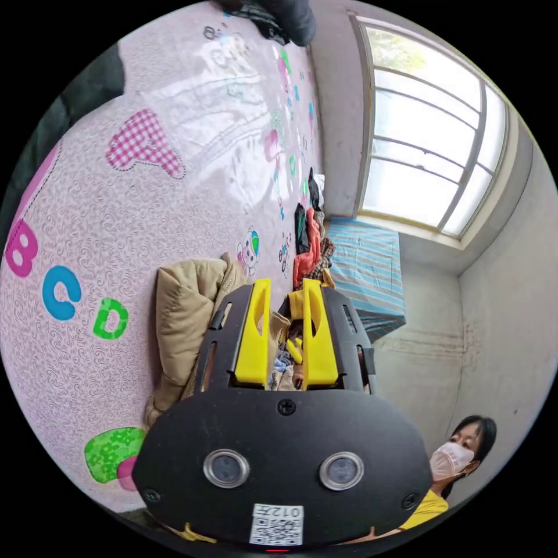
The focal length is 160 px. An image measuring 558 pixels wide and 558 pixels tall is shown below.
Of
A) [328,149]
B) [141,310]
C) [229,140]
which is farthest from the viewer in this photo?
[328,149]

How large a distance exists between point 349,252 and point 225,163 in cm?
164.7

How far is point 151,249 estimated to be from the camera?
0.15 metres

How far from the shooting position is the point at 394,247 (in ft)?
5.35

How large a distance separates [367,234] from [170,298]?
2077 mm

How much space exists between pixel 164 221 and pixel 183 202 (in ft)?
0.13

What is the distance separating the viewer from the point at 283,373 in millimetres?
744

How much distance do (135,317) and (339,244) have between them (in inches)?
72.46

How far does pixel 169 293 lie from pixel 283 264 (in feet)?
1.83

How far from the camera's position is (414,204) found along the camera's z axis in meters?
1.61

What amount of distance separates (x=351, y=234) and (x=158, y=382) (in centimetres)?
205.2

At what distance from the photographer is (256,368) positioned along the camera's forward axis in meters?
0.07

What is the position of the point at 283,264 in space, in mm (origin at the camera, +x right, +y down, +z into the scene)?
(12, -86, 698)

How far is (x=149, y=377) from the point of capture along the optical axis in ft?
0.50

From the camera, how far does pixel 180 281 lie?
6.60 inches

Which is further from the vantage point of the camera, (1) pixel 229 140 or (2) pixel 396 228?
(2) pixel 396 228

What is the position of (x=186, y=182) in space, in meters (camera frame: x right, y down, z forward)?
(-0.126, -0.136, 0.172)

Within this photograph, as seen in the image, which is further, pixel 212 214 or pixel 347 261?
pixel 347 261

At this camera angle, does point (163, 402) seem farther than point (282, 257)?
No

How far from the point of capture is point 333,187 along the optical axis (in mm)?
1680

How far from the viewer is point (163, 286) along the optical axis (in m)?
0.16

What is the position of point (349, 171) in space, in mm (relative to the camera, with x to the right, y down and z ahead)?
(746, -1235, 1459)

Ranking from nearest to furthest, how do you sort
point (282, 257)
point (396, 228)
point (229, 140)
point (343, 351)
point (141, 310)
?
point (343, 351) → point (141, 310) → point (229, 140) → point (282, 257) → point (396, 228)
